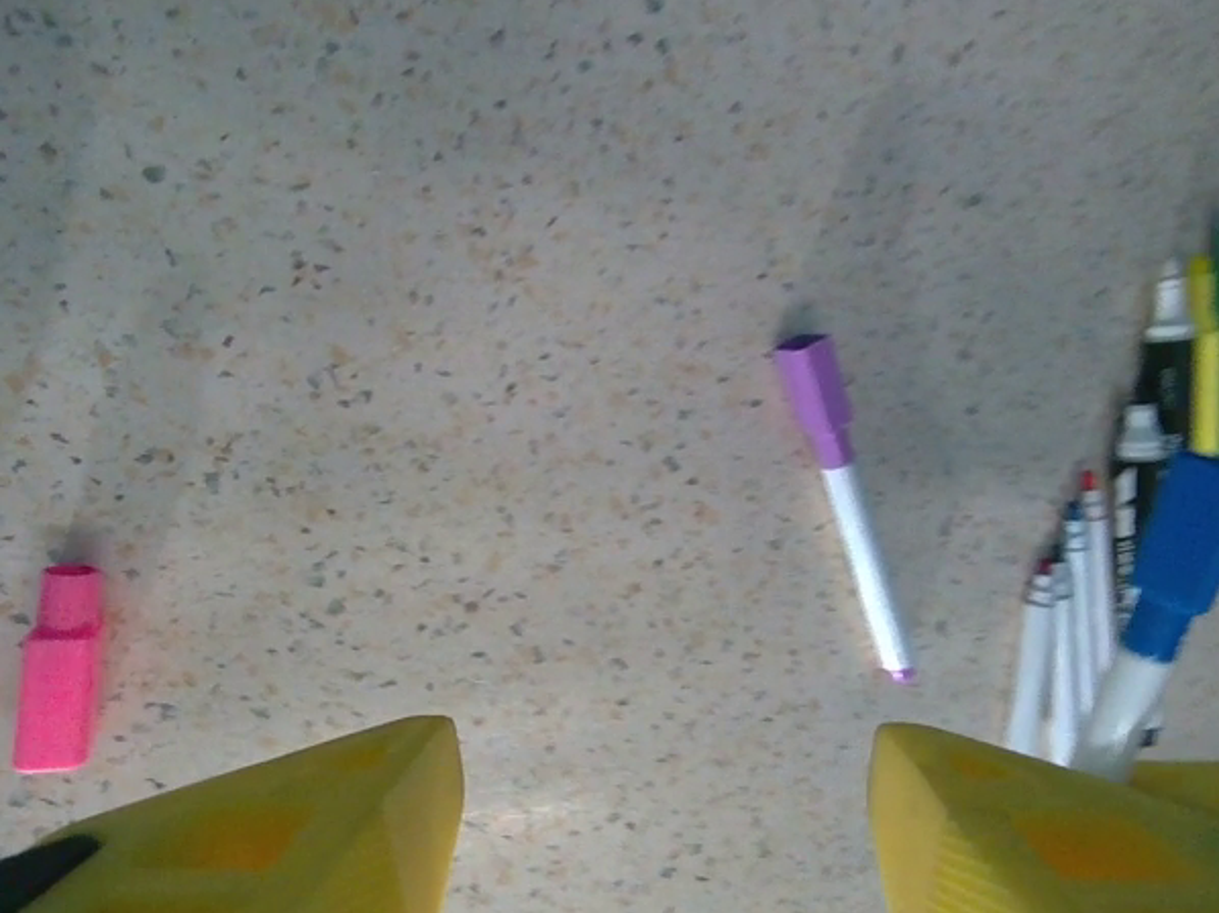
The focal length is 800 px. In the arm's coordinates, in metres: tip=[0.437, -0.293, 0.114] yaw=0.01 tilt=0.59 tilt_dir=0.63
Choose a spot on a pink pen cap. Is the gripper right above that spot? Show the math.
Pink pen cap: pixel (62, 651)
Spot straight below the gripper: (458, 570)
Offset right in the image ≈ -0.072 m
Offset up in the image ≈ -0.003 m
Image right, in the arm's axes = (cos(yaw), sin(yaw)) = (cos(0.01), sin(0.01)) = (1.000, 0.010)
Image up, in the arm's axes = (-sin(yaw), cos(yaw)) = (-0.010, 1.000)
Move = offset right × image right + offset up × image up = -0.072 × (1.000, 0.010) + (-0.003) × (-0.010, 1.000) = (-0.072, -0.004) m
Goal = tip + move = (0.437, -0.293) + (-0.072, -0.004) = (0.365, -0.297) m
Distance to move = √((-0.072)² + (-0.004)²) = 0.072 m
Lined up (within 0.02 m)? 0.072 ≥ 0.02, so no
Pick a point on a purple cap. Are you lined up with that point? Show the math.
Purple cap: pixel (808, 365)
Spot straight below the gripper: (458, 570)
Offset right in the image ≈ 0.085 m
Offset up in the image ≈ 0.045 m
Image right, in the arm's axes = (cos(yaw), sin(yaw)) = (cos(0.01), sin(0.01)) = (1.000, 0.010)
Image up, in the arm's axes = (-sin(yaw), cos(yaw)) = (-0.010, 1.000)
Move = offset right × image right + offset up × image up = 0.085 × (1.000, 0.010) + 0.045 × (-0.010, 1.000) = (0.085, 0.046) m
Goal = tip + move = (0.437, -0.293) + (0.085, 0.046) = (0.522, -0.247) m
Distance to move = √(0.085² + 0.046²) = 0.097 m
Lined up (within 0.02 m)? 0.097 ≥ 0.02, so no
